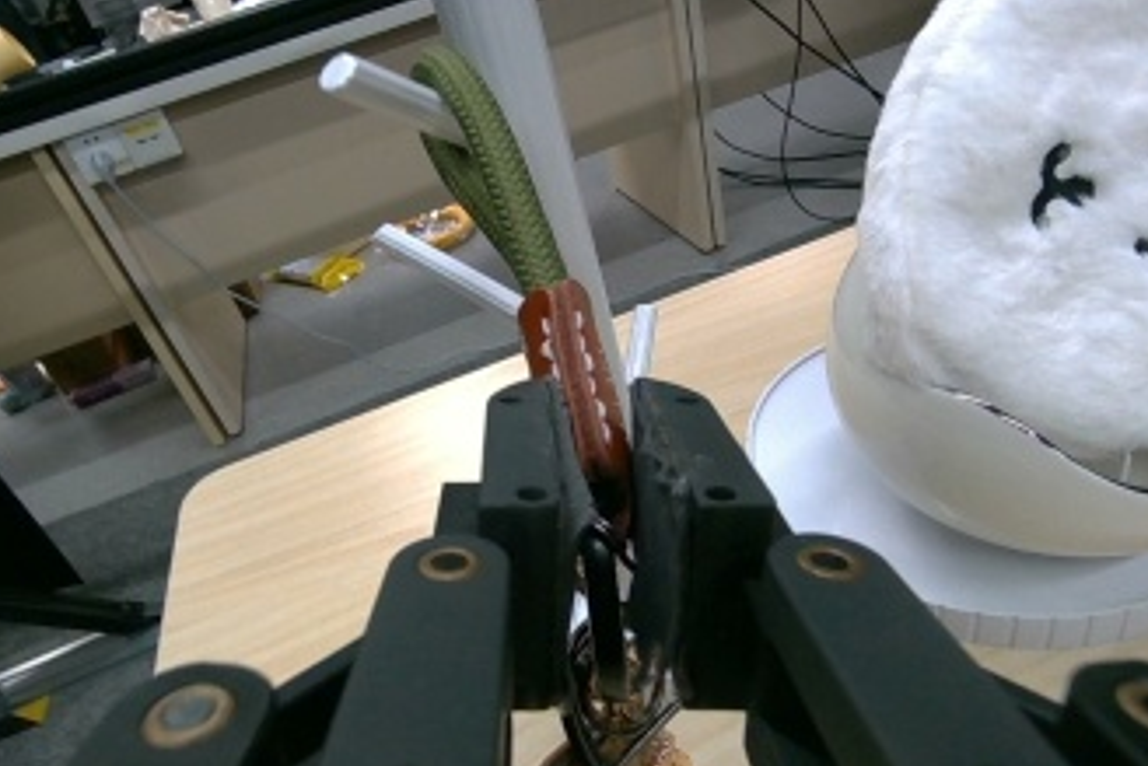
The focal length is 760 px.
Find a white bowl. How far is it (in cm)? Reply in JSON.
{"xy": [971, 466], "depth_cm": 20.8}
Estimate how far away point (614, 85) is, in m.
1.52
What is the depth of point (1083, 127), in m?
0.20
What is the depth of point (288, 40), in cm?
118.7
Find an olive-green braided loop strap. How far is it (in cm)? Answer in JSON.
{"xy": [484, 169], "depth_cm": 12.6}
